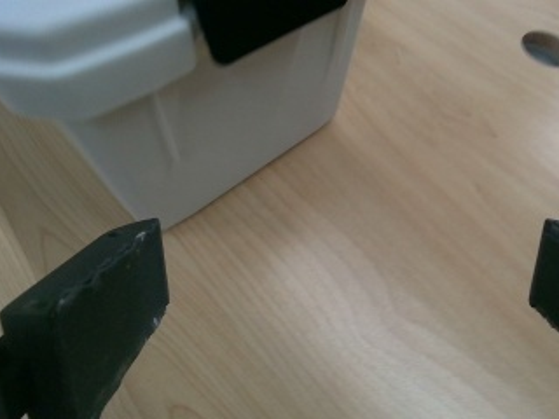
lens-to-spot at column 455, row 63 distance: 0.312 m
more remote of the spot at column 11, row 178 and the spot at column 198, row 187: The spot at column 11, row 178
the spot at column 369, row 362 to the spot at column 198, row 187 straight line: 0.134 m
